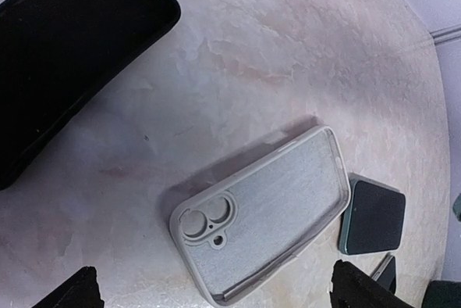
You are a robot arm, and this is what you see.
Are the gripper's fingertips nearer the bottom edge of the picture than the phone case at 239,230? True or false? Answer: True.
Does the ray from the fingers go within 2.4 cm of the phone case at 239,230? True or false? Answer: False
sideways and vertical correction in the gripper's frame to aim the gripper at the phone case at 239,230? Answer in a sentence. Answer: The alignment correction needed for the phone case at 239,230 in the end effector's frame is 1.7 cm to the right and 3.7 cm down.
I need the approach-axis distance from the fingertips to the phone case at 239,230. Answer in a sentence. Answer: Ignoring sideways offset, the phone case at 239,230 is ahead of the fingertips along the tool axis by 6.9 cm.
